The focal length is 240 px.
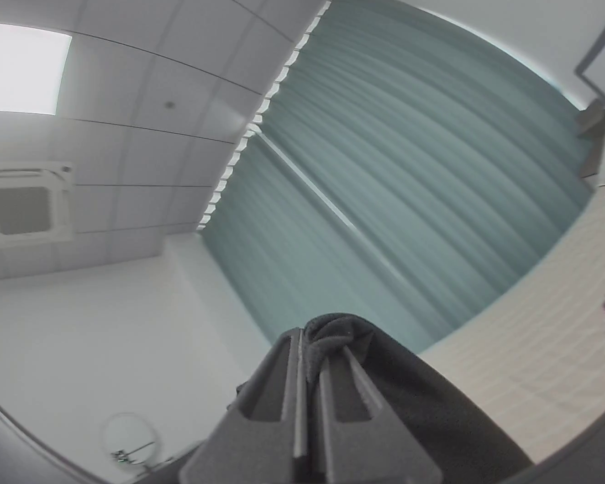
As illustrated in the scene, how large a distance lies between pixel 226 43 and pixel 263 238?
71.44 inches

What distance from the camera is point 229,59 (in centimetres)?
156.6

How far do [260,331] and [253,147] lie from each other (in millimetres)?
2010

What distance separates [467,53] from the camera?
1093 millimetres

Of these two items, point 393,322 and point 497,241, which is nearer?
point 497,241

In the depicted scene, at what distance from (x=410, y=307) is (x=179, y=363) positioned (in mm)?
2239

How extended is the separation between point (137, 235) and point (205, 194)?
0.953m

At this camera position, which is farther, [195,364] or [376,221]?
[195,364]

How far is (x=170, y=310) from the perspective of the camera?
2.492m

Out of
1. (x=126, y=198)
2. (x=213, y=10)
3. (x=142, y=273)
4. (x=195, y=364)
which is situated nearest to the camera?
(x=213, y=10)

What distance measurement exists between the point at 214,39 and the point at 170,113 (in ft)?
2.332

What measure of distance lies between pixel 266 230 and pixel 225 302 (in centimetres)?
100.0

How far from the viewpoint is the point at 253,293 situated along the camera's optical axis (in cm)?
260.8

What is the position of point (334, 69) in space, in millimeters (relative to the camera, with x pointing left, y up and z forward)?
(-272, 1438, 1664)

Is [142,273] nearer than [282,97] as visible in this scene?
No

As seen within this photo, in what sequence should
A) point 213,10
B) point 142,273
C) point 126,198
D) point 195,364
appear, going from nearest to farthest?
point 213,10 → point 126,198 → point 195,364 → point 142,273

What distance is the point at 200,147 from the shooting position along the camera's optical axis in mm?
2117

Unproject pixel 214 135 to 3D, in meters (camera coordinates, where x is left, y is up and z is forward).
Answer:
(0.886, 1.038, 2.119)

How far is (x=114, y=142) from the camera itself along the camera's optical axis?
1.491 meters

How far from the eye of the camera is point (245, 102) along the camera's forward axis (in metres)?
2.038

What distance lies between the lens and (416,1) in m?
1.071

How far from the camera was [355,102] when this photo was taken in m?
1.627

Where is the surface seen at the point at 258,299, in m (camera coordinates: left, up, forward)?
(0.483, -0.635, 2.581)
